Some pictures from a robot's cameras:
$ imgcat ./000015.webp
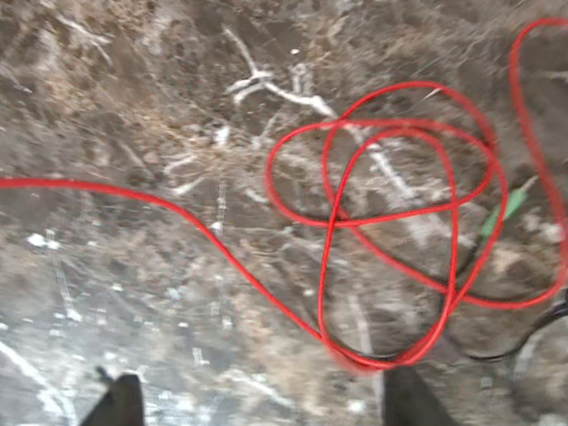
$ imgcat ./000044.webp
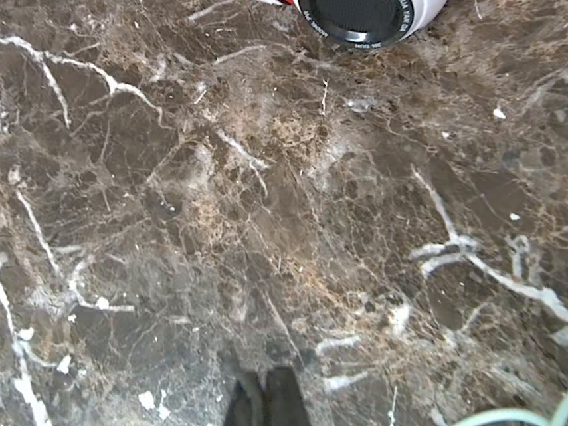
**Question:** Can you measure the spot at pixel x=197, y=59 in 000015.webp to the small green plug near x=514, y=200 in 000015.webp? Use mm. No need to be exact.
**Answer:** The distance is about 231mm.

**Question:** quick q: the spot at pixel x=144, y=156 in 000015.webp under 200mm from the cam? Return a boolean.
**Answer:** False

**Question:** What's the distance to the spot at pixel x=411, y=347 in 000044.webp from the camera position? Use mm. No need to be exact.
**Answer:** Close to 240mm.

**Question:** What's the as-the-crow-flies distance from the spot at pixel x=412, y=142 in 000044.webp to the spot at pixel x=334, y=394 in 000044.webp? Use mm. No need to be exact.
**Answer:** That's roughly 135mm.

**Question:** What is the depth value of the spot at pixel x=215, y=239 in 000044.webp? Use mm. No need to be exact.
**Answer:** That's 285mm.

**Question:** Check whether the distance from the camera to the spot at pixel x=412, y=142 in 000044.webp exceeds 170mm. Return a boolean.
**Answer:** True

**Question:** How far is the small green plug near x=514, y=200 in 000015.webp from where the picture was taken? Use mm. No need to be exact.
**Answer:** It's 292mm away.

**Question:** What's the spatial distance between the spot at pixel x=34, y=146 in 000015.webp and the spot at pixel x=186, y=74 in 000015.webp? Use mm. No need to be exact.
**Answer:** Approximately 123mm.

